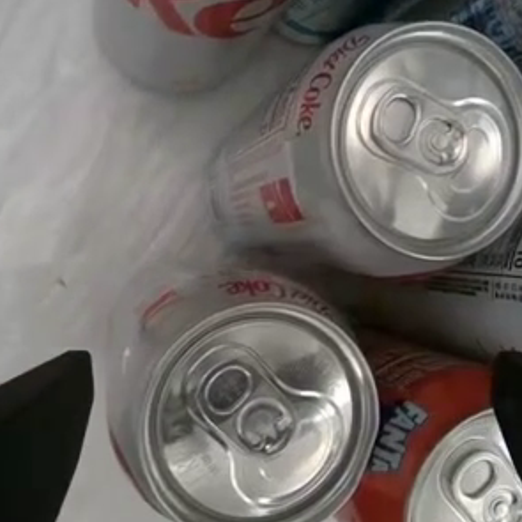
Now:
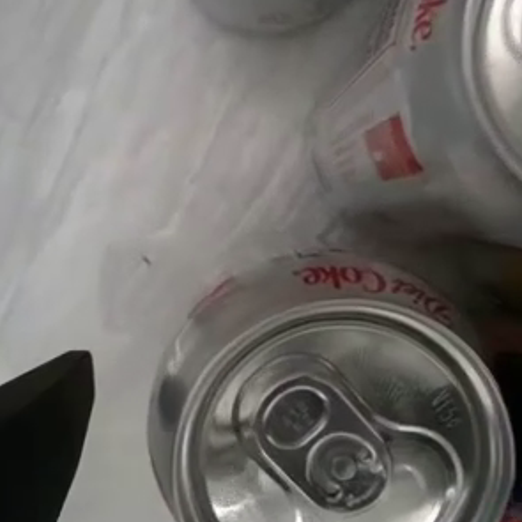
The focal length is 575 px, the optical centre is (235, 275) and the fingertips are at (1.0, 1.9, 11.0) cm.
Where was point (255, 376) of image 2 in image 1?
[198, 361]
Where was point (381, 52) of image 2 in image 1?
[274, 131]
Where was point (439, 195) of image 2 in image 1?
[314, 237]
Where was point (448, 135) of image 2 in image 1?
[321, 197]
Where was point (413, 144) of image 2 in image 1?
[297, 200]
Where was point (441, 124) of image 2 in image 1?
[316, 189]
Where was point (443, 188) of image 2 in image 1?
[317, 233]
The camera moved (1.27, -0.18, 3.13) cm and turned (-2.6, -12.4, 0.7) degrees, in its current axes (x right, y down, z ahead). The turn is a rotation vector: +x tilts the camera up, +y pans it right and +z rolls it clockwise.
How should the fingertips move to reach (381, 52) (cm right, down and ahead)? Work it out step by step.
In image 1: (274, 131)
Lens distortion: small
Without the rotation = (274, 131) rotated by (2.6, 12.4, -0.7) degrees = (402, 95)
Parallax in y = 95 − 52 = 43 px
Pixels from centre = 95 − 275 = -180 px
Depth = (focal length × move down − pixels from centre × move ahead) ÷ parallax = (575 × (-0.18) − (-180) × 3.13) ÷ 43 = (-103.5 − (-563.4)) ÷ 43 = 459.9 ÷ 43 = 10.7 cm
Right of the camera = (x − centre x) × depth ÷ focal length = (381 − 235) × 10.7 ÷ 575 = 2.7 cm
Down from the camera = (y − centre y) × depth ÷ focal length = (52 − 275) × 10.7 ÷ 575 = -4.1 cm
From the fingertips = (right, down, depth) − fingertips = (2.7, -4.1, 10.7) − (1.0, 1.9, 11.0) = (1.7, -6.0, -0.3) cm
Between the fingers? no
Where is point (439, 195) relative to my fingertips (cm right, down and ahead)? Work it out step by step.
In image 1: (314, 237)
Lens distortion: small, but the shift is too small to rely on once the turn is undone
Depth ≈ 10.3 cm
Right of the camera = (x − centre x) × depth ÷ focal length = (439 − 235) × 10.3 ÷ 575 = 3.7 cm
Down from the camera = (y − centre y) × depth ÷ focal length = (195 − 275) × 10.3 ÷ 575 = -1.4 cm
From the fingertips = (right, down, depth) − fingertips = (3.7, -1.4, 10.3) − (1.0, 1.9, 11.0) = (2.7, -3.3, -0.7) cm
Between the fingers? no
